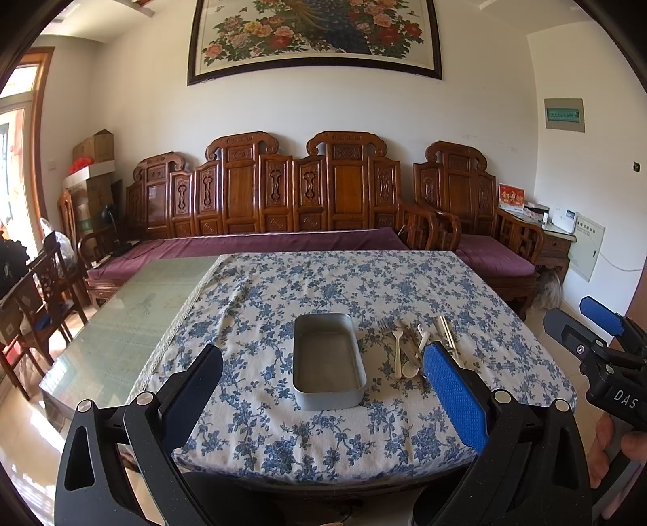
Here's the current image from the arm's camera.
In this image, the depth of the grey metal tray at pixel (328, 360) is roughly 49.2 cm.
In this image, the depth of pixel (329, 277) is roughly 80.2 cm.
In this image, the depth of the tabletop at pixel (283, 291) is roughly 73.0 cm.
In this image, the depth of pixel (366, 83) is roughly 129.2 cm.
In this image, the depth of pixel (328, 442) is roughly 32.9 cm.
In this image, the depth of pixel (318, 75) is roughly 126.8 cm.
